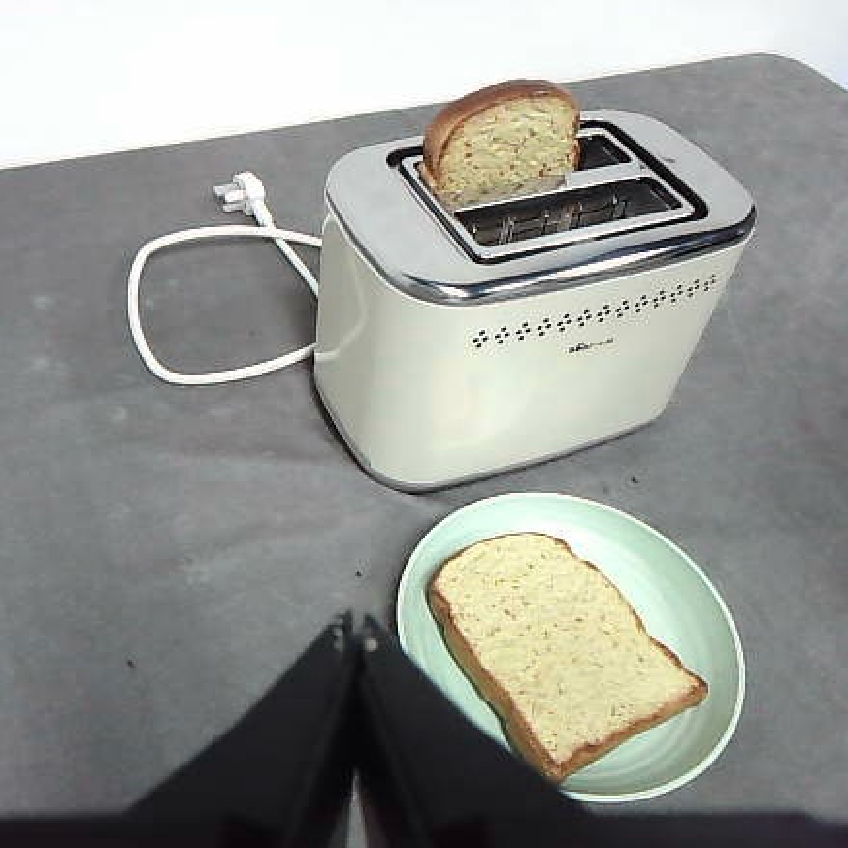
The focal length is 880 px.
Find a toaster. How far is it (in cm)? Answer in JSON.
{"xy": [505, 334], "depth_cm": 48.5}
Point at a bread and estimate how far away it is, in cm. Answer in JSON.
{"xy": [540, 629], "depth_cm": 49.7}
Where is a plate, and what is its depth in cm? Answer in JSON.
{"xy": [682, 610], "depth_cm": 51.7}
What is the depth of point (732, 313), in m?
0.75
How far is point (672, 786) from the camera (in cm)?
44.0
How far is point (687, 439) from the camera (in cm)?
64.7
